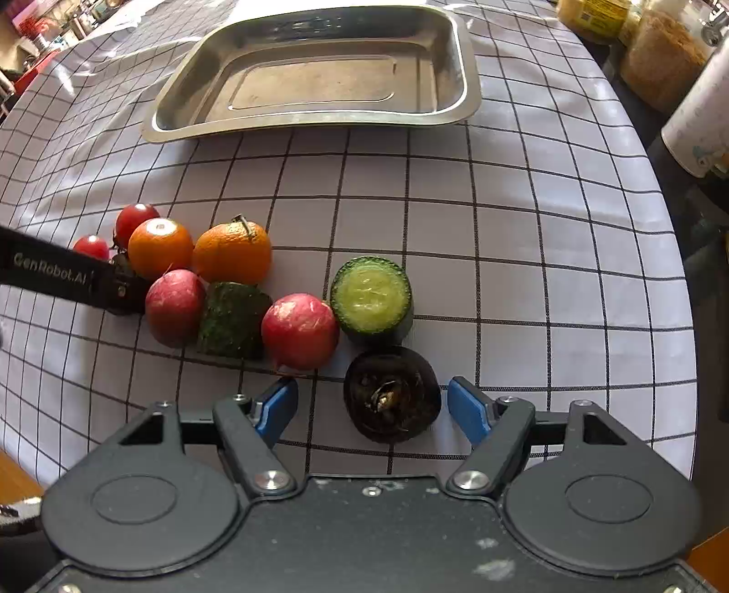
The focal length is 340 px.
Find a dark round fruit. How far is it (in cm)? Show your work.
Position in the image: (391, 386)
Edges: (347, 409), (436, 379)
Size in the image = sqrt((436 - 347)**2 + (409 - 379)**2) = 94 px
Real size ~ 3.8 cm
Distance from the camera = focal length * real size / size in the image = 340 * 3.8 / 94 = 13.7 cm
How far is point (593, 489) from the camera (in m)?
0.046
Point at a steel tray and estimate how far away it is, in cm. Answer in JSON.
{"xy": [393, 62], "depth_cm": 24.0}
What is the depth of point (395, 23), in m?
0.239
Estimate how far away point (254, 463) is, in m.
0.061
